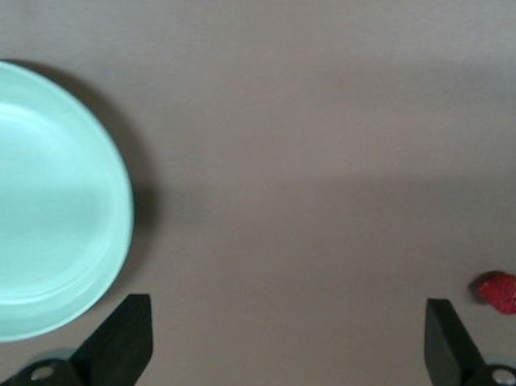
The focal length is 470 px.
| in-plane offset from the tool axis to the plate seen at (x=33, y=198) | Left by 19.4cm and up by 1.2cm |
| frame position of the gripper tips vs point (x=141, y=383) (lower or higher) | Higher |
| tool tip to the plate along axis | 16.7cm |
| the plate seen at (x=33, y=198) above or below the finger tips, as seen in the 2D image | Above |
